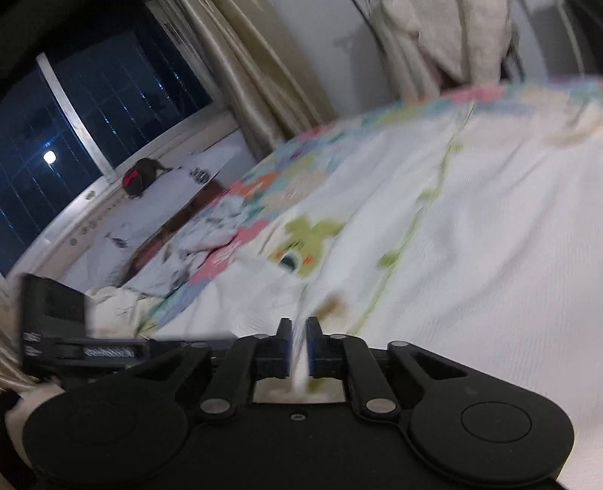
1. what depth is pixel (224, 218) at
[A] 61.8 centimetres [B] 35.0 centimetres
[A]
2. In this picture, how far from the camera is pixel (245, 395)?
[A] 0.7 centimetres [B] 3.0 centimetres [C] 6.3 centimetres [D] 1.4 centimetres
[C]
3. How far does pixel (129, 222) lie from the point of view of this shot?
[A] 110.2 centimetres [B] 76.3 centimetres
[B]
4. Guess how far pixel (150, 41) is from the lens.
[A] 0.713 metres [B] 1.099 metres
[B]
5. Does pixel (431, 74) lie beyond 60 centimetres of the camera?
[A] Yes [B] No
[A]
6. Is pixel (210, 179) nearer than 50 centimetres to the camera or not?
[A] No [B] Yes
[A]
